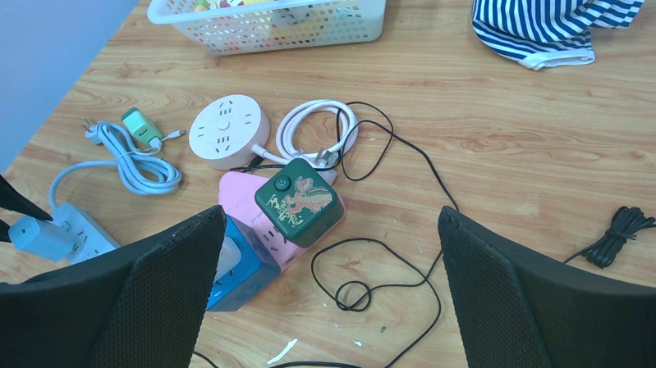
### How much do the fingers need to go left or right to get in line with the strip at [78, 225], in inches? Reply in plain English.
The TCP must translate sideways to align with the strip at [78, 225], by 12.5 in to the left.

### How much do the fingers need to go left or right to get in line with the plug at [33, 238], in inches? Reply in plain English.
The TCP must translate sideways to align with the plug at [33, 238], by 12.3 in to the left.

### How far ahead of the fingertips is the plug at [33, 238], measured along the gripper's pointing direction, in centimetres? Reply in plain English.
The axial distance from the jaws to the plug at [33, 238] is 9.5 cm.

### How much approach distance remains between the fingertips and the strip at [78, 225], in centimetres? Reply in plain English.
Along the gripper's pointing direction, the strip at [78, 225] lies ahead of the fingertips by 14.1 cm.

